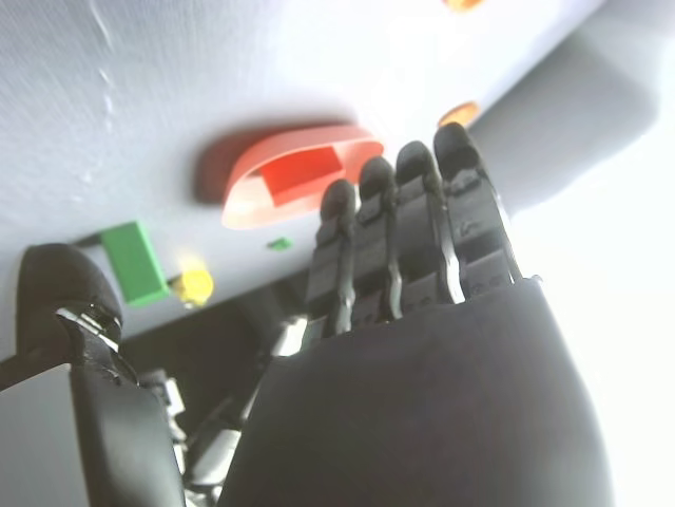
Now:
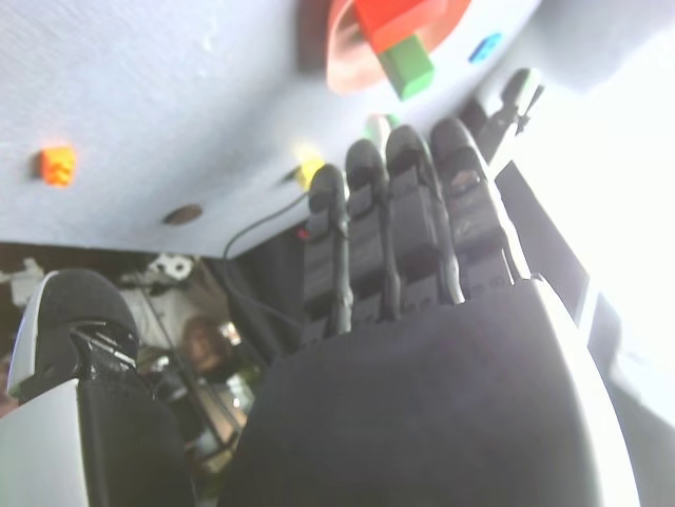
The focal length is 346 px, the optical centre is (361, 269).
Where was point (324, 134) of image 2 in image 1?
[214, 250]
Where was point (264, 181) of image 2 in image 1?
hidden
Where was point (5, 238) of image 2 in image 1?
out of view
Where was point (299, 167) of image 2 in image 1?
[179, 276]
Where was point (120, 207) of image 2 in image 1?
out of view
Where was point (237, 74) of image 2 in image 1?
[120, 202]
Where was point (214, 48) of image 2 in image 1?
[96, 180]
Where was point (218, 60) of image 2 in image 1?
[99, 190]
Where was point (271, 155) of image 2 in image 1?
hidden
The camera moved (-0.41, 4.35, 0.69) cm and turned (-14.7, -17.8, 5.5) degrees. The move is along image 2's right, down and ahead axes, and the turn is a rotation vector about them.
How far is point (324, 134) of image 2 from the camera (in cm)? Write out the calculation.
Same point in image 1: (214, 250)
Lens distortion: small
With the camera's turn undone = (214, 250) rotated by (14.7, 17.8, -5.5) degrees = (321, 171)
Parallax in y = 171 − 134 = 37 px
Pixels from centre = 171 − 269 = -98 px
Depth = (focal length × move down − pixels from centre × move ahead) / parallax = (346 × 4.35 − (-98) × 0.69) / 37 = (1505.1 − (-67.62)) / 37 = 1572.72 / 37 = 42.5 cm
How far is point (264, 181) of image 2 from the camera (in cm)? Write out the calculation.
Same point in image 1: hidden, so can't triangulate
Depth by eye ≈ 47.1 cm
